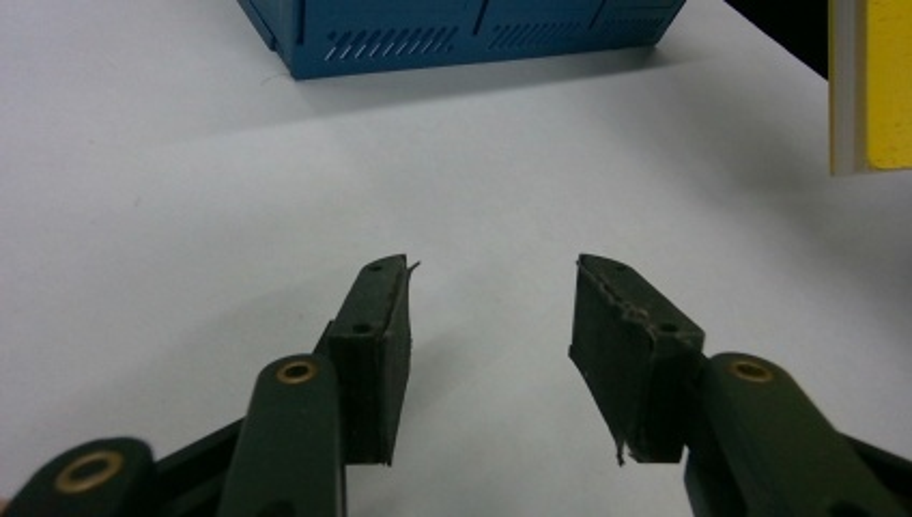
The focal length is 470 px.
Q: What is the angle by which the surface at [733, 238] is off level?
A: roughly 0 deg
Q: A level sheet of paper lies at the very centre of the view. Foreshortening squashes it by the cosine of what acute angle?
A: roughly 39 deg
